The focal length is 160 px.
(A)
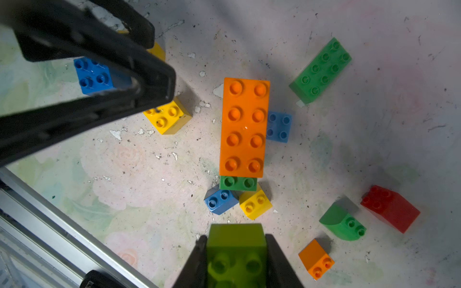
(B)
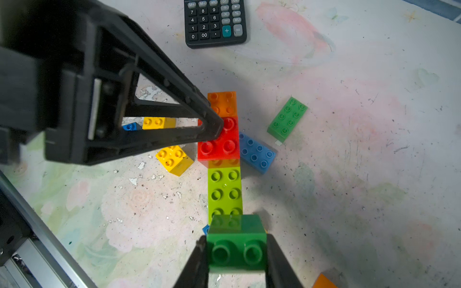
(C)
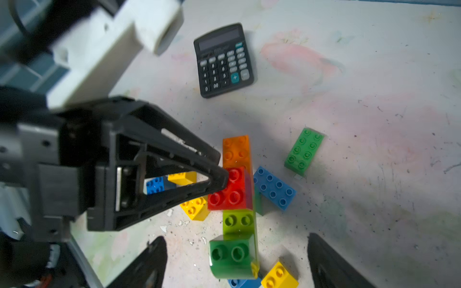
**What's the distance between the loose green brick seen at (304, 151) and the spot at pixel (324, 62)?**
19.7 centimetres

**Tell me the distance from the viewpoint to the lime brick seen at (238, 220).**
15.4 centimetres

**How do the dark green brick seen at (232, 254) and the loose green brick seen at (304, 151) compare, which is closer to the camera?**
The dark green brick

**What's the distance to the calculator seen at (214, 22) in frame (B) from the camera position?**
32.4 centimetres

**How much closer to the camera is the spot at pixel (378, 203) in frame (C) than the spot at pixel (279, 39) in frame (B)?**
11.2 centimetres

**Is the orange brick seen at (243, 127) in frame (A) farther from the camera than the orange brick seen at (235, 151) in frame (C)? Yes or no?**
No

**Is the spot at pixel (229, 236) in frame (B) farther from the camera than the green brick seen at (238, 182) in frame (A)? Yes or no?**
No

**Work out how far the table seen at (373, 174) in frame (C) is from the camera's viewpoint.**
23.1 centimetres

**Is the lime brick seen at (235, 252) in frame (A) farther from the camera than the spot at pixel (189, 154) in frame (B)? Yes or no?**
No

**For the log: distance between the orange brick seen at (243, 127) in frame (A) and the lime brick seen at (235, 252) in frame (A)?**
6.9 centimetres

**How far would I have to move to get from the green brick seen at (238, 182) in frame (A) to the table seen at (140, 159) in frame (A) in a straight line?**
14.8 centimetres

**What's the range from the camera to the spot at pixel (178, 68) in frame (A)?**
20.1 centimetres

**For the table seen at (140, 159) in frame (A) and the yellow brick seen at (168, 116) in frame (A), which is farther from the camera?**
The table

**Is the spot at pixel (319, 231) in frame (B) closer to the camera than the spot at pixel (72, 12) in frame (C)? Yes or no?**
No

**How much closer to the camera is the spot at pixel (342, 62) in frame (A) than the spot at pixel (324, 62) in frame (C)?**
13.8 centimetres

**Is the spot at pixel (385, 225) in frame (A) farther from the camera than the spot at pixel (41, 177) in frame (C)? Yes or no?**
Yes

